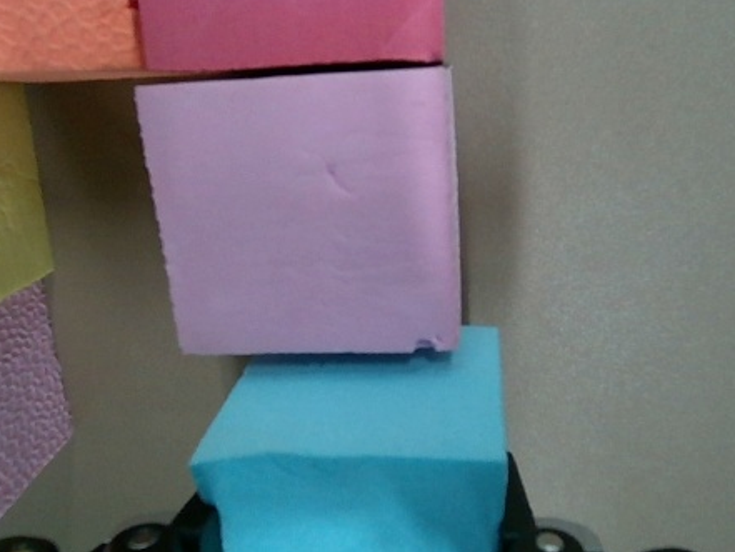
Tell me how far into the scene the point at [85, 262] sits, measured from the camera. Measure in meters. 0.209 m.
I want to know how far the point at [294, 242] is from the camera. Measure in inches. 5.4 in.
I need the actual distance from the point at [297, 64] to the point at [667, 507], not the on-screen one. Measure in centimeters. 18.5 cm.
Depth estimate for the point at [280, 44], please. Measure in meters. 0.125 m.
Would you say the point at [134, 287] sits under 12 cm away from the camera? No.
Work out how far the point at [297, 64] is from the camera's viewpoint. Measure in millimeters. 126 mm.
